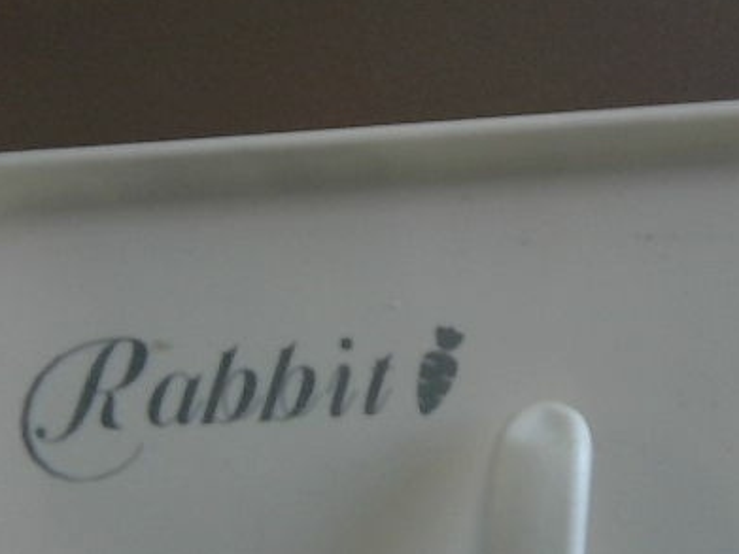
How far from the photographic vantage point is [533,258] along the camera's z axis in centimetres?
16.3

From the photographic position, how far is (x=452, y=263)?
0.542 feet

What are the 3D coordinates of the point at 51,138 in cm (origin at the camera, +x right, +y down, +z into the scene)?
(-6.2, -2.7, 17.8)

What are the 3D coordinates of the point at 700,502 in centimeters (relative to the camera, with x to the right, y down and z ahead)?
(6.2, 4.2, 16.1)

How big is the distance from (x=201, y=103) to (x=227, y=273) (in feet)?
0.110

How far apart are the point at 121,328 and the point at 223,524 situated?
0.043 m

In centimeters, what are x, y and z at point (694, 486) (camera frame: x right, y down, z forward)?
(6.1, 4.0, 16.1)

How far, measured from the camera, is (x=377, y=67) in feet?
0.550

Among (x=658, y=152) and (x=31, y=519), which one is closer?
(x=658, y=152)

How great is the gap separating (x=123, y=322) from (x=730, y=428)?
0.386 ft

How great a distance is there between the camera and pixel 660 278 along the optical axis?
0.524 ft

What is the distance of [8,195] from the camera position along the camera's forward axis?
0.171 metres

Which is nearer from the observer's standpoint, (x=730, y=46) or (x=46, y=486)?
(x=730, y=46)

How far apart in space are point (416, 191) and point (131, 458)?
0.076 metres

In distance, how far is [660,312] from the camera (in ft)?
0.525

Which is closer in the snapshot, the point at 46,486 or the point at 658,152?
the point at 658,152

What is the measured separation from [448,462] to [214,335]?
0.051 m

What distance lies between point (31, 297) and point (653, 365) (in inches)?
4.74

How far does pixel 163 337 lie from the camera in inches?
6.84

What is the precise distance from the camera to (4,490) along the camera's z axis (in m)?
0.180

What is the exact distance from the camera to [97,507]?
0.177 meters
